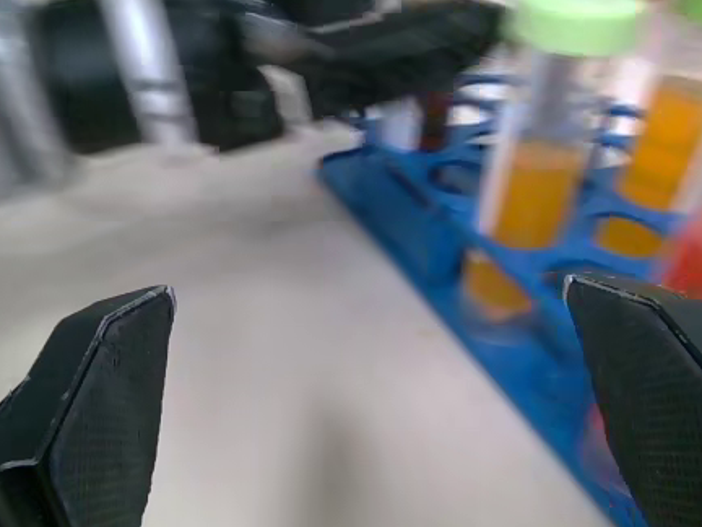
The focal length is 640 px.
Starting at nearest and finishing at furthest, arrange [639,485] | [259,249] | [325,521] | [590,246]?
[639,485] < [325,521] < [590,246] < [259,249]

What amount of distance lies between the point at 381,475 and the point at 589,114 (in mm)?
116

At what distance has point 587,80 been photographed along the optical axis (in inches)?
6.78

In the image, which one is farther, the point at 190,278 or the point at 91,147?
the point at 190,278

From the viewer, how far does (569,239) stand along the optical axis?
21.3cm

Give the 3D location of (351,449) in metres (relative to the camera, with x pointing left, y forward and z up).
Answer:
(0.000, 0.187, -0.055)

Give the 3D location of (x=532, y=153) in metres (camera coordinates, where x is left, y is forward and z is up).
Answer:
(-0.051, 0.187, 0.031)

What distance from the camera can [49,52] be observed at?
166 millimetres

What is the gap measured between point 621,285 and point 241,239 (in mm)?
195

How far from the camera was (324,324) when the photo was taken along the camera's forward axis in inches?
9.06

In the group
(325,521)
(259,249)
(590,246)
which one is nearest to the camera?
(325,521)

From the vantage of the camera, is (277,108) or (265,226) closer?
(277,108)

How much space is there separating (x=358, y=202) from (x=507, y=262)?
10.0 cm

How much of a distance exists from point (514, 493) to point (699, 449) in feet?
0.387

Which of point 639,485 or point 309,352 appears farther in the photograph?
point 309,352

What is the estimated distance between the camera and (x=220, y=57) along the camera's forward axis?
0.582 feet

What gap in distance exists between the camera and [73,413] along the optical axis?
0.213 ft

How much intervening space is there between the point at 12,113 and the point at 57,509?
134 mm

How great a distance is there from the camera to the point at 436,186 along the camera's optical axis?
24.0cm

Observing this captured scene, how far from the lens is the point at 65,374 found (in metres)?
0.068

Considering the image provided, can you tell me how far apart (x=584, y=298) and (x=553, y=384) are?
0.110 meters

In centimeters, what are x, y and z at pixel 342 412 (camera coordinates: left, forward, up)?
(0.3, 19.8, -4.7)

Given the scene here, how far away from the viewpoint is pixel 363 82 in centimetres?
17.5
